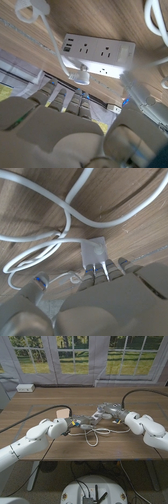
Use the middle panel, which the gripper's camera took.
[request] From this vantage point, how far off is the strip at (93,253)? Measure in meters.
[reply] 0.149
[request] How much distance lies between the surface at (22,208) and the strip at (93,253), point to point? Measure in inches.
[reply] 3.3
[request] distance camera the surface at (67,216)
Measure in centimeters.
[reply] 11.9
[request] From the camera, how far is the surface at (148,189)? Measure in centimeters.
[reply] 10.9
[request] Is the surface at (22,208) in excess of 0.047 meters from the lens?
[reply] yes
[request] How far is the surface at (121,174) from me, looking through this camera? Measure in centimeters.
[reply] 9.6
